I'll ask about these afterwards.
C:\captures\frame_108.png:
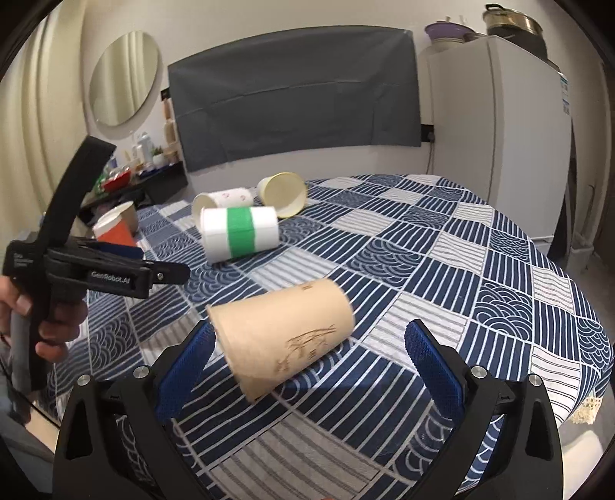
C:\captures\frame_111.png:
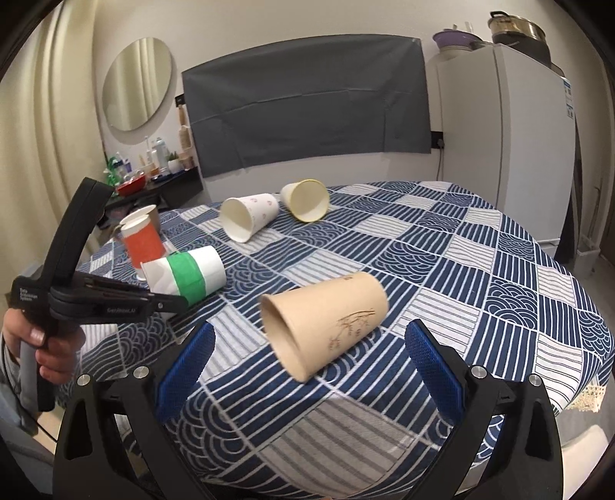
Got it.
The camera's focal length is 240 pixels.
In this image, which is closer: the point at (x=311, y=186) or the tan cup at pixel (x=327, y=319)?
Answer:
the tan cup at pixel (x=327, y=319)
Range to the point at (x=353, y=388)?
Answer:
roughly 15.4 cm
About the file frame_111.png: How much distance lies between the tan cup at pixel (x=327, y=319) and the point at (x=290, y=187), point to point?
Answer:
roughly 31.2 cm
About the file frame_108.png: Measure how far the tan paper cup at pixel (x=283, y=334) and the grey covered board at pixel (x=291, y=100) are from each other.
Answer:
roughly 102.8 cm
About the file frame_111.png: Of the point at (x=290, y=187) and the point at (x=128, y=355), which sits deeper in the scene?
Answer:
the point at (x=290, y=187)
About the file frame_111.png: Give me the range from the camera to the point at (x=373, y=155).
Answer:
roughly 99.8 cm
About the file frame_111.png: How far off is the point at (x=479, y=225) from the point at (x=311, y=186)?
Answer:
roughly 30.7 cm
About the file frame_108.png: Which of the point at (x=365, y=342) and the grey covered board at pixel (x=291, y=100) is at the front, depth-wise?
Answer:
the point at (x=365, y=342)
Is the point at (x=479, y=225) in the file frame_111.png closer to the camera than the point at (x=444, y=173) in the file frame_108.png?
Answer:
yes
